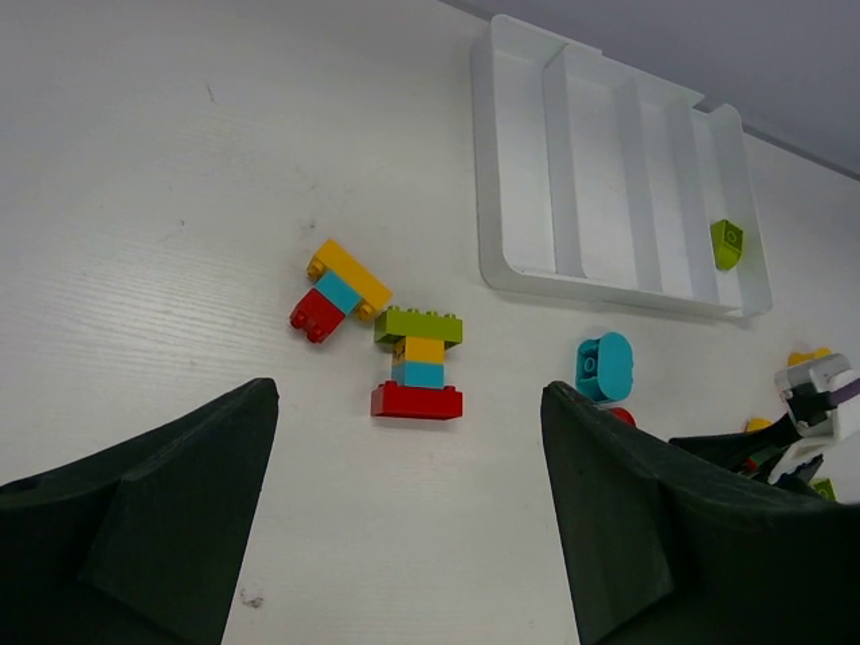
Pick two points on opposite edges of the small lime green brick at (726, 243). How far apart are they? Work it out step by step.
Real span ≈ 5.8 cm
Edge pixels: (726, 219), (726, 270)
Span in pixels = 270 - 219 = 51 px
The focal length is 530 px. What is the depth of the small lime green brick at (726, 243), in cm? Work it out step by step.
Depth = focal length · real span / span in pixels = 530 · 5.8 / 51 = 60.3 cm
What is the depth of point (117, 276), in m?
0.354
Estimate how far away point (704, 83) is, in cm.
63.6
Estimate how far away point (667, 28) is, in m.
0.565
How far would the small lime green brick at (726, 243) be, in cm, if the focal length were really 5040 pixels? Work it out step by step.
Depth = focal length · real span / span in pixels = 5040 · 5.8 / 51 = 573.2 cm
